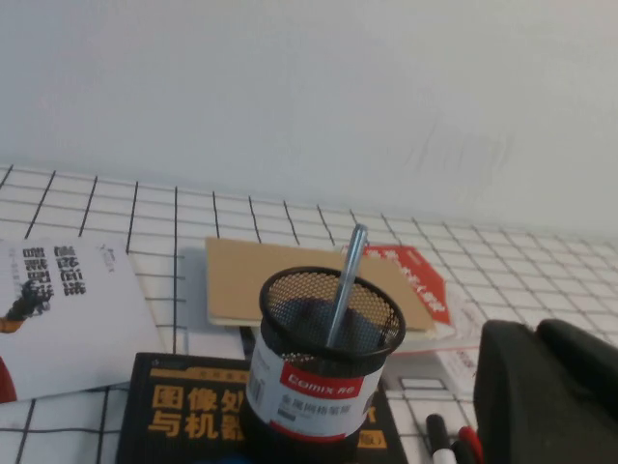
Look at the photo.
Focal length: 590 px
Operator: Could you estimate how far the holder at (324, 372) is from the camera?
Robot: 32.6 centimeters
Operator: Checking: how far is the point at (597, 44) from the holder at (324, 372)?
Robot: 65.4 centimeters
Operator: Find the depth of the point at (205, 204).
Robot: 73.6 centimeters
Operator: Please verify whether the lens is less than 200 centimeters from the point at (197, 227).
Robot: yes
